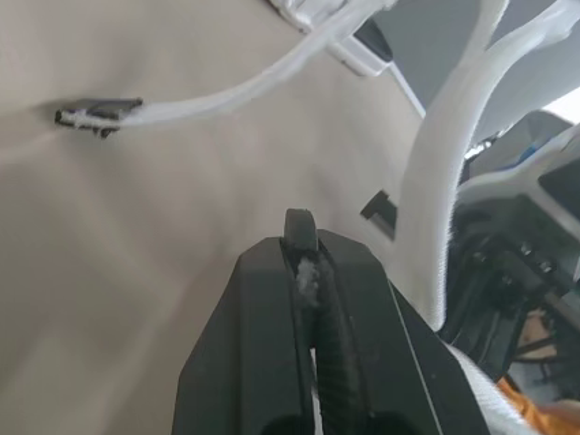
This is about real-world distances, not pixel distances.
From point column 7, row 75 to point column 30, row 246 it is 41 mm.
The camera's distance to point column 373, row 299 comes out to 72 mm.
From point column 96, row 332 to point column 373, row 299 it is 57 mm.
Point column 79, row 117 has a depth from the camera of 123 mm.
When point column 339, row 176 and point column 30, row 246 are compared by camera distance, the farther is point column 339, row 176.
